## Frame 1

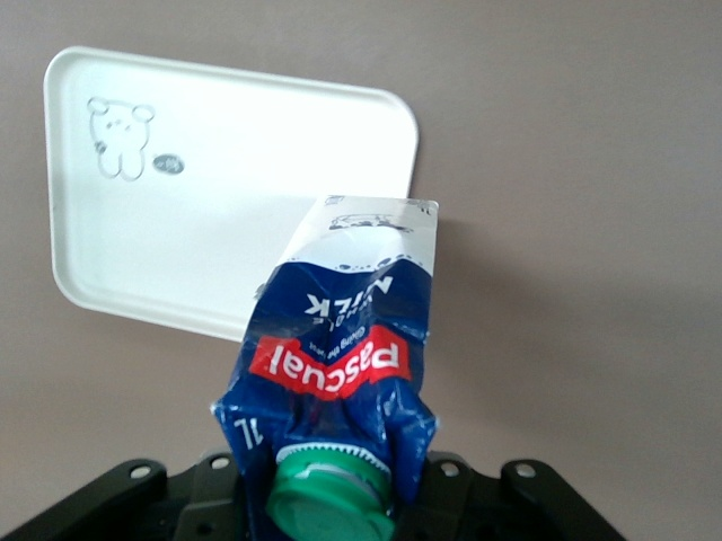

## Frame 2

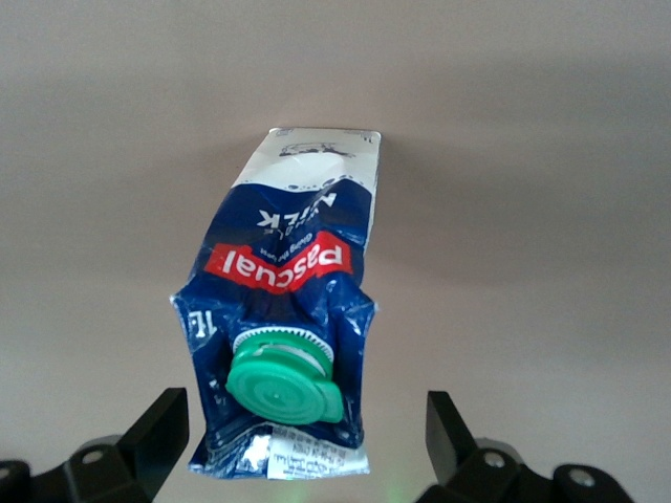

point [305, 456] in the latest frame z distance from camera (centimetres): 13.5
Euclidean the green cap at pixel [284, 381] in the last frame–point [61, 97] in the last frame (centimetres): 27.2
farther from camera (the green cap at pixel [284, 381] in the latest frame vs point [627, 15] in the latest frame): point [627, 15] in the latest frame
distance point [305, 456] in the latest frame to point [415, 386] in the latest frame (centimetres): 27.9
